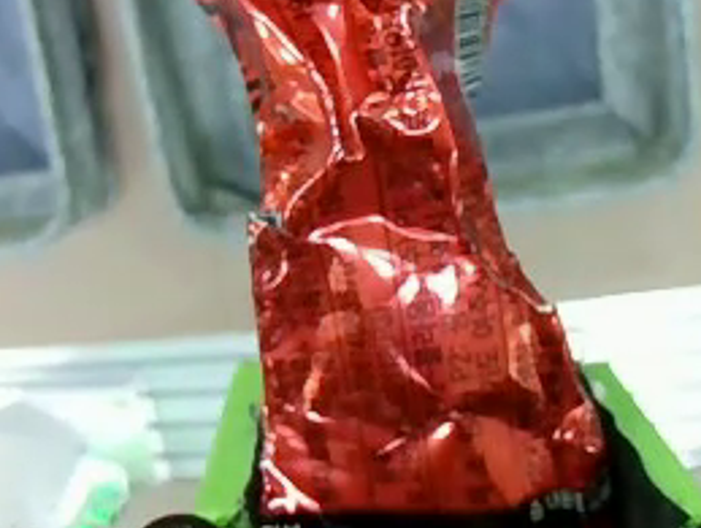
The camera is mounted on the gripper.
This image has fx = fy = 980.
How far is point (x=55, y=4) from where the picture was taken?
roughly 52.8 centimeters
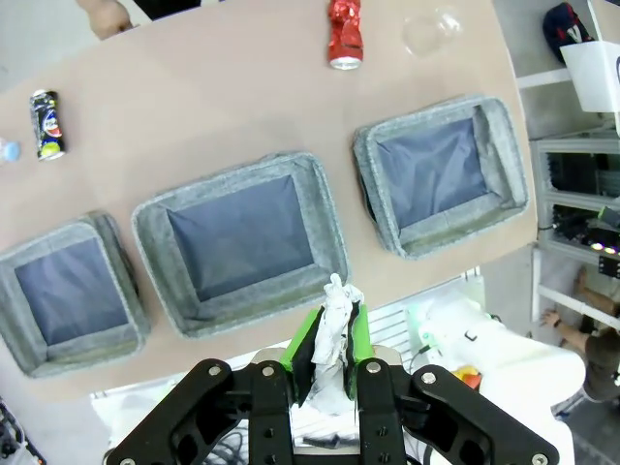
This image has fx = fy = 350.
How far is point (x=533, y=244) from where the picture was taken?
roughly 180.5 centimeters
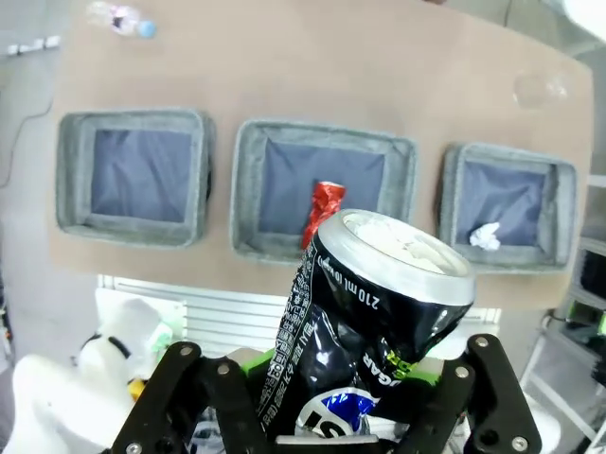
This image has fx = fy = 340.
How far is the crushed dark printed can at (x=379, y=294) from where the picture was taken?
roughly 8.5 centimeters
